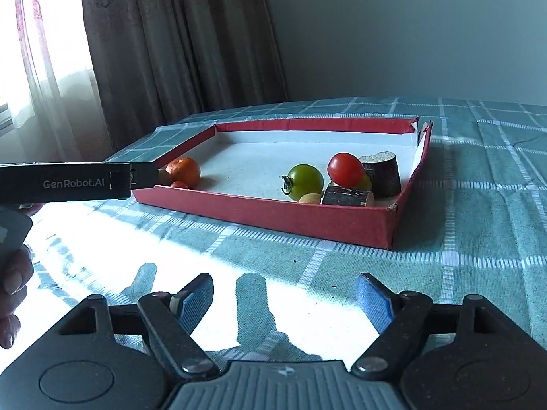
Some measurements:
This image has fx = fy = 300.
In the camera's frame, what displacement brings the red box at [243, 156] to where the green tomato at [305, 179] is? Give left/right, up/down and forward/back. right: 74 mm, down: 45 mm, back: 142 mm
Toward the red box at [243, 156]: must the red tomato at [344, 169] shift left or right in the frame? left
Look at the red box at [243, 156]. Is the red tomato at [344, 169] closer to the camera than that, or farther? closer
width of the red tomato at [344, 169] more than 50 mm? no
